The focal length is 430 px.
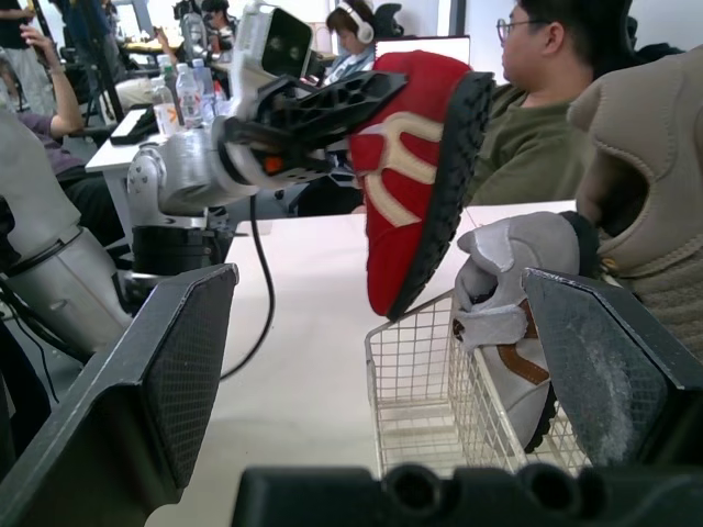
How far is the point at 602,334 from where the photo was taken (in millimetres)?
73

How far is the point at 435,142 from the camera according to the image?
19.3 cm

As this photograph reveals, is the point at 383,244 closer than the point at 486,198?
Yes

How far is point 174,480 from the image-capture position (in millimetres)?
68

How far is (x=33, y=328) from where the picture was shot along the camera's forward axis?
30.9 cm

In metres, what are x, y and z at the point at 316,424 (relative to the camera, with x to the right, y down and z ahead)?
(-0.028, 0.135, 0.355)

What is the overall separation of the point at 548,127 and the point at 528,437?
2.365 feet

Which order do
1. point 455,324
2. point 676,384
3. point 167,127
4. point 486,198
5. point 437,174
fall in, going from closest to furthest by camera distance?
point 676,384
point 437,174
point 455,324
point 486,198
point 167,127

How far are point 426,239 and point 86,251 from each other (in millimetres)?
255

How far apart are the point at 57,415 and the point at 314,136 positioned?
197 millimetres

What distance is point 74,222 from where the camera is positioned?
31.2cm

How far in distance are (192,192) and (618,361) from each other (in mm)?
296

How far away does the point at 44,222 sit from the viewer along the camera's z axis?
0.291 metres

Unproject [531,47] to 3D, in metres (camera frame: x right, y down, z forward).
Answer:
(0.363, -0.433, 0.848)

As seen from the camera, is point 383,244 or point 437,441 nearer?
point 383,244

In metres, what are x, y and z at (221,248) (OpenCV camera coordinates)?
(-0.111, -0.012, 0.367)

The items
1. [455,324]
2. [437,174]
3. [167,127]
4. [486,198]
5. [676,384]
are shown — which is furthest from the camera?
[167,127]

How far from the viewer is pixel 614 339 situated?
0.070 metres

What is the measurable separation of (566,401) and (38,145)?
35.4 cm

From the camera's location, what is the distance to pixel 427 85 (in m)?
0.194

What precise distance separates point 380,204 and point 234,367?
271 mm

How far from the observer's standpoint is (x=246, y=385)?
394mm

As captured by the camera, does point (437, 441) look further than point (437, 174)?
Yes
